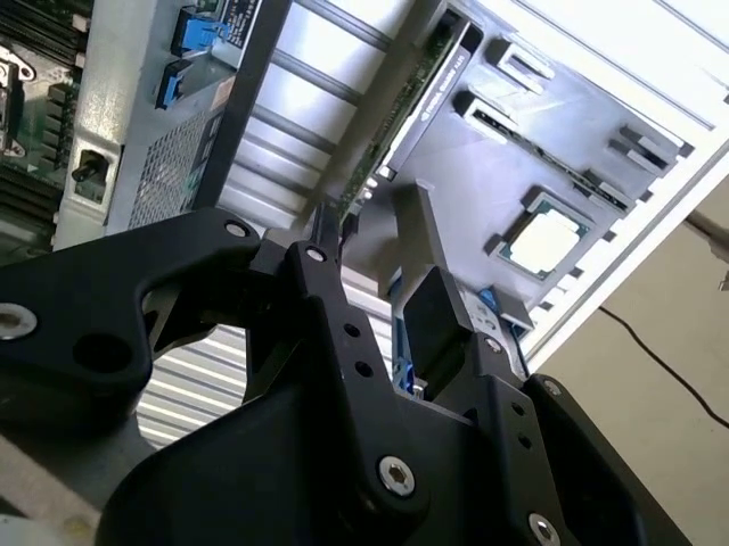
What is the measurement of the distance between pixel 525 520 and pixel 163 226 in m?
0.085

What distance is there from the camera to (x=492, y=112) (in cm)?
28.4

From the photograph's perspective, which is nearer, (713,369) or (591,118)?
(591,118)

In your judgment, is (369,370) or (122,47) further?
(122,47)

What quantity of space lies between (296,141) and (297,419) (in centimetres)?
28.1

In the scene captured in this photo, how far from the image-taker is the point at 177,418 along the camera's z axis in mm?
483

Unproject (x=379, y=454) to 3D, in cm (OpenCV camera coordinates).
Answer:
(0.2, 2.6, 6.4)

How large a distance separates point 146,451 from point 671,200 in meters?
0.401

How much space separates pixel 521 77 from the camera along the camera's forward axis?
27.4 centimetres

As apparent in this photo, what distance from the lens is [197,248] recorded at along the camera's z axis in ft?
0.308

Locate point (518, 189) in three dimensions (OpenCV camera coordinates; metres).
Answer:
(0.116, -0.062, 0.336)

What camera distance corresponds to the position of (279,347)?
3.96 inches

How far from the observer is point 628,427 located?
169.8cm

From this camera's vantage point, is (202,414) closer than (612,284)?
No

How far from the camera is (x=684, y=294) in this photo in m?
1.376

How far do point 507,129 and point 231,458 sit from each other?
284 mm

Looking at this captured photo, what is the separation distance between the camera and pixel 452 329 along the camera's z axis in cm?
12.8
